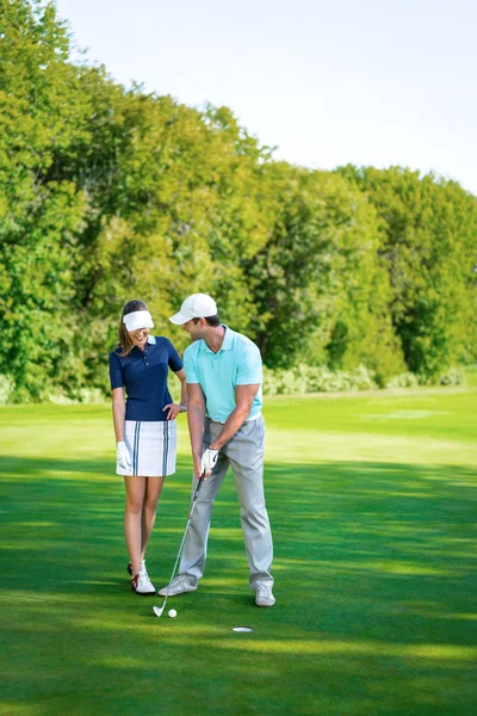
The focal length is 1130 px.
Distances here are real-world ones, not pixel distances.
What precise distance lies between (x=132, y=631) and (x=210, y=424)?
156 centimetres

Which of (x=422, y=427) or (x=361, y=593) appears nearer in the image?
(x=361, y=593)

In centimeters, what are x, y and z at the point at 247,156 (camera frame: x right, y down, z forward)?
(33, -739, 4150)

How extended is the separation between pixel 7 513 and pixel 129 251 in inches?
920

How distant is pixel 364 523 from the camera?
37.0 feet

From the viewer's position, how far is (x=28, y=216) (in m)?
32.0

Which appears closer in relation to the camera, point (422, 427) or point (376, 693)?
point (376, 693)

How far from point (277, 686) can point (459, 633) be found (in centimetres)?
161

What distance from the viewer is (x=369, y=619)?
709 cm

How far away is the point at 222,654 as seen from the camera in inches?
242

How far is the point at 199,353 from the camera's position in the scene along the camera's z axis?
743 centimetres

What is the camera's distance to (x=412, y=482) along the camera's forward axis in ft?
48.5

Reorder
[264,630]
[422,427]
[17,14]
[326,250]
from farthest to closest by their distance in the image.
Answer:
[326,250]
[17,14]
[422,427]
[264,630]

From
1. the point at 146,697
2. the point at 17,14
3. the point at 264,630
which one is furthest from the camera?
the point at 17,14

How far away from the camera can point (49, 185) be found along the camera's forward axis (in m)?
31.9

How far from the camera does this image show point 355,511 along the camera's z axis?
12.1 meters

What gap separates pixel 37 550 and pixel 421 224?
45830mm

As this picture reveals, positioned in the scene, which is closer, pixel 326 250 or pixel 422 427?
pixel 422 427

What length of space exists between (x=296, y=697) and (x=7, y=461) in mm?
11374

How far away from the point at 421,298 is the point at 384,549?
43.0m

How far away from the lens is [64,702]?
17.4ft

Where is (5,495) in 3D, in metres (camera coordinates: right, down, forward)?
(-2.62, 1.55, 12.70)

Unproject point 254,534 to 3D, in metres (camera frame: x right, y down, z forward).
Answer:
(0.11, 1.17, 7.49)
